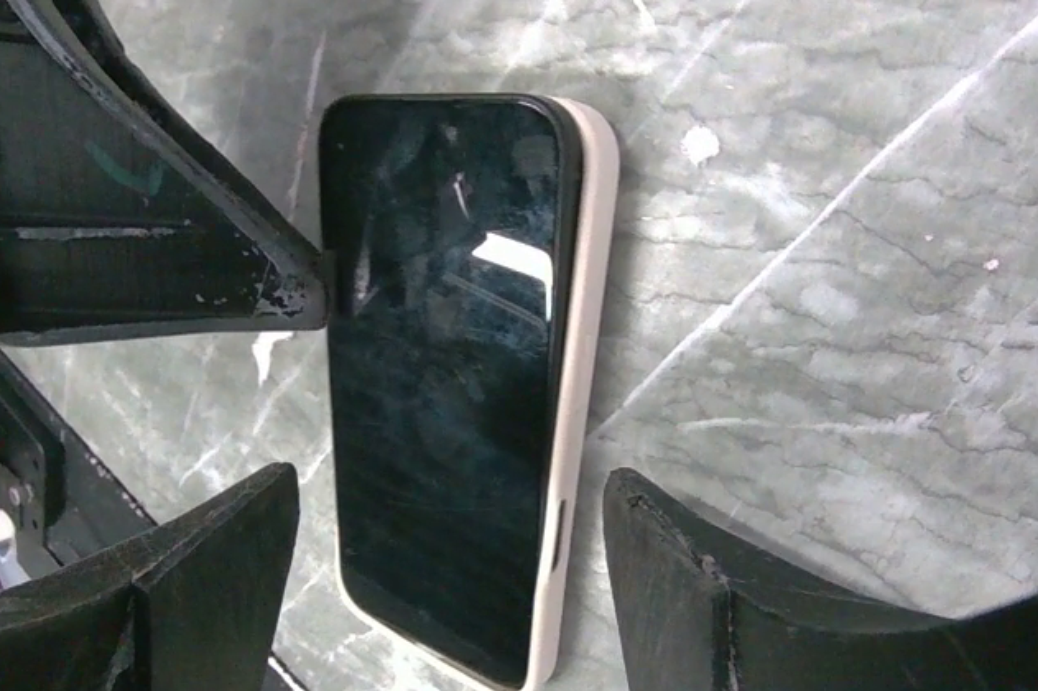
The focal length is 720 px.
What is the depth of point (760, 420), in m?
0.145
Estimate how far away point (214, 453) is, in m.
0.277
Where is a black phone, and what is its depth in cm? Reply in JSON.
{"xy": [468, 180], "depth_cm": 15.3}
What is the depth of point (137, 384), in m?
0.305
